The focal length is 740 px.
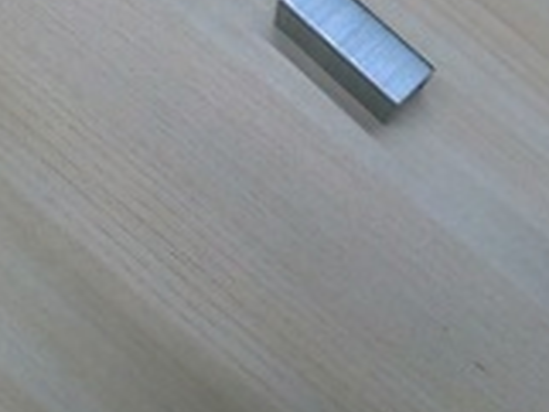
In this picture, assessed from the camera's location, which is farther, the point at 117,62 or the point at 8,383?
the point at 117,62

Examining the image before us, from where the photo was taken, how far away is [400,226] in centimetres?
15.6

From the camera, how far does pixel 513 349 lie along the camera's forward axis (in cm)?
15.1

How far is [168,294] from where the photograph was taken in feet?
0.49

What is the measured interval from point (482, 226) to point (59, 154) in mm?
90

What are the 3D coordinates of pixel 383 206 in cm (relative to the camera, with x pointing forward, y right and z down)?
(15.7, 2.2, 0.0)

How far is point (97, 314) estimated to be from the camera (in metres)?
0.15

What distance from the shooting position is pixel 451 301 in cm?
15.3

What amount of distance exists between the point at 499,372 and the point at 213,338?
0.188ft

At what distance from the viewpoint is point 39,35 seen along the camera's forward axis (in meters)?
0.16

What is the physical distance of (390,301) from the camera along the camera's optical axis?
152 millimetres

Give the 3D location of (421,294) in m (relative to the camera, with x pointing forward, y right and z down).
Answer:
(0.152, 0.030, 0.018)

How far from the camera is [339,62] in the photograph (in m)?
0.16

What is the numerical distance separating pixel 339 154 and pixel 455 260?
0.03m

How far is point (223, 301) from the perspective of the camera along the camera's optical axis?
14.9 centimetres

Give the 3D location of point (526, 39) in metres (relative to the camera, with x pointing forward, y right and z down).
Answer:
(0.172, 0.056, -0.037)

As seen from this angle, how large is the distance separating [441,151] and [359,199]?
21mm

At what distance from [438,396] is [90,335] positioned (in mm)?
70
